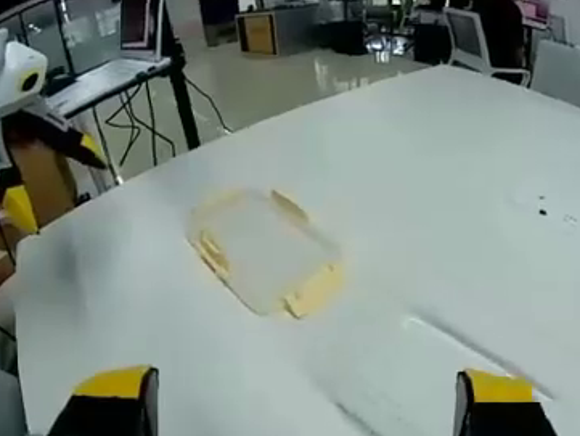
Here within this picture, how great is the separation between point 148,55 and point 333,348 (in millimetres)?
628

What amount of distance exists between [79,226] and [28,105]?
8.28 inches

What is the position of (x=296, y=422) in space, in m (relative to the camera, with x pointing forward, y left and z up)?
(0.210, -0.003, -0.145)

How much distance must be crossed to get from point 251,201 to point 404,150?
9.77 inches

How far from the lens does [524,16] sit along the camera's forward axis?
1690 millimetres

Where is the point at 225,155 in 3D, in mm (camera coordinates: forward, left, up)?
(547, 106, 103)

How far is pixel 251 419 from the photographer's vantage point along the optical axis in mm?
215

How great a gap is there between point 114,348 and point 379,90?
72.3cm

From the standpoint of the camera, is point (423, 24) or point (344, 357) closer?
point (344, 357)

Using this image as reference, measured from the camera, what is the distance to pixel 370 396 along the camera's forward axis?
0.717ft

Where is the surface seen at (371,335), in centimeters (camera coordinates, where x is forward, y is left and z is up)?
(26.0, -6.6, -9.6)

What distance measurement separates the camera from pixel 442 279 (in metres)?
0.294

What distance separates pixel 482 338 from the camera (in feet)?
0.778

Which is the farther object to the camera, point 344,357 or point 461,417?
point 344,357

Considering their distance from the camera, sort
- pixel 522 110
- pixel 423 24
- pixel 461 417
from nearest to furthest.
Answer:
pixel 461 417 < pixel 522 110 < pixel 423 24

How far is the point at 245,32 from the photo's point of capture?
14.565 feet

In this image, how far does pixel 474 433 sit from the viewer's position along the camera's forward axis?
0.064m

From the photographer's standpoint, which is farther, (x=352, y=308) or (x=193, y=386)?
(x=352, y=308)

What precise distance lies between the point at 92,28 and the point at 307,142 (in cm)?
569.7

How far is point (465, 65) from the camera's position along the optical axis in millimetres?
1745

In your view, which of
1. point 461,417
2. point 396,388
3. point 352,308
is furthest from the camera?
point 352,308

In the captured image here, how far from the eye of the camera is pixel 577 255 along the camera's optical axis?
0.279 meters

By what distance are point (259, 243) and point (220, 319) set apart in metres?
0.099
